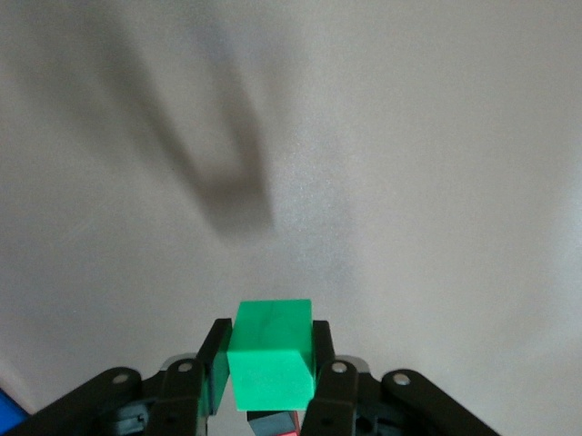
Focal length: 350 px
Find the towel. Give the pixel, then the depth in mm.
No towel in this image
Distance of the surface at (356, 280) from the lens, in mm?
About 267 mm
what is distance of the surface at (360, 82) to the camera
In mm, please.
About 189 mm
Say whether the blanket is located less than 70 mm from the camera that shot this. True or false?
Not in frame
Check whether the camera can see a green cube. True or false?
True
